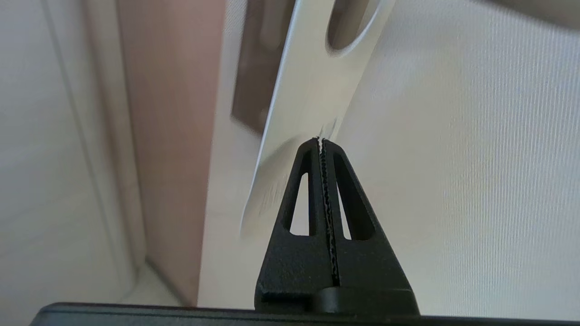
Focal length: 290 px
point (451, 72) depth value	14cm.
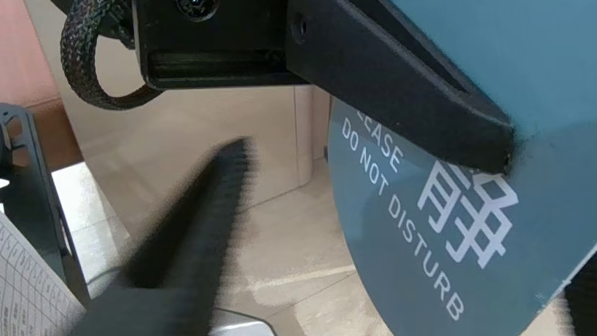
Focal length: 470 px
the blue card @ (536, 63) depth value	8cm.
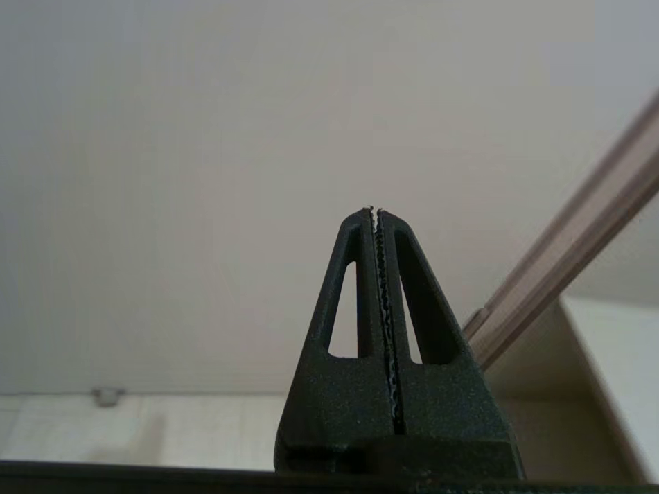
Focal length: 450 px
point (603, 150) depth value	49cm.
